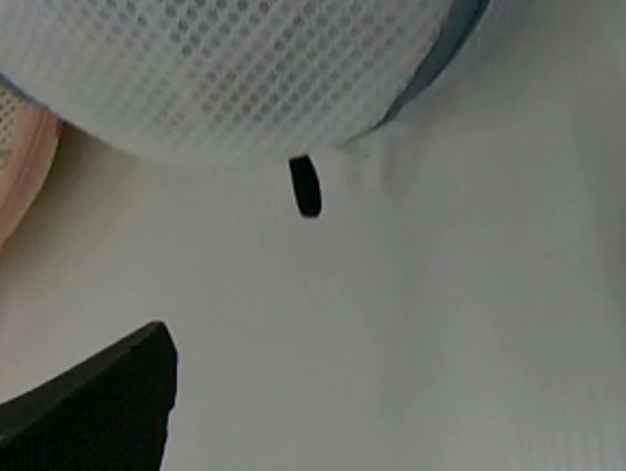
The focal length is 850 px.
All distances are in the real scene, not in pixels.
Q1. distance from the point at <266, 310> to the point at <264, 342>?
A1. 0.4 inches.

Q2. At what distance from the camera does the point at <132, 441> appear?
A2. 5.2 inches.

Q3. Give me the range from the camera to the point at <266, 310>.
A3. 11.6 inches.

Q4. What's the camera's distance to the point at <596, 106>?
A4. 9.1 inches.

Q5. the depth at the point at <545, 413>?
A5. 9.0 inches.

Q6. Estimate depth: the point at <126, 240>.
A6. 13.5 inches.

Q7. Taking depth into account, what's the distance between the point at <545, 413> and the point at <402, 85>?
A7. 3.9 inches.

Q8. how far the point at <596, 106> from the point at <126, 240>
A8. 7.6 inches.

